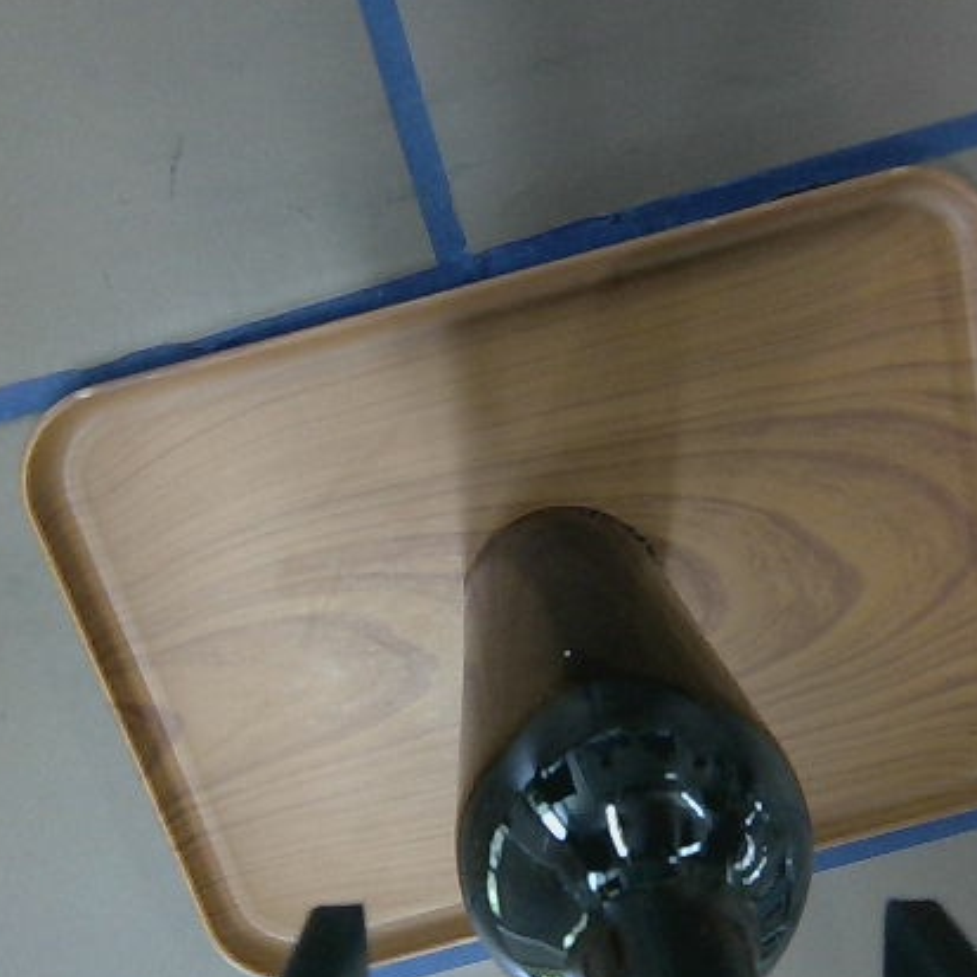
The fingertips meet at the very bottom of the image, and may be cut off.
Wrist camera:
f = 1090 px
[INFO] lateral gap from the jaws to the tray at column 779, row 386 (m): 0.07 right
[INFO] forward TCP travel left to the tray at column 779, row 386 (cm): 20
